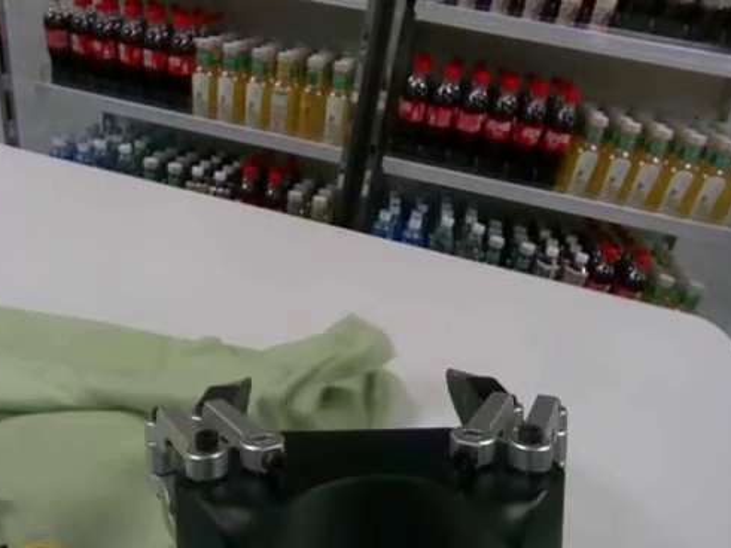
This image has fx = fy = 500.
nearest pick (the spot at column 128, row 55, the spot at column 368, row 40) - the spot at column 368, row 40
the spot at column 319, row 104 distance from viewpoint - 4 feet
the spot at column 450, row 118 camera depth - 4 feet
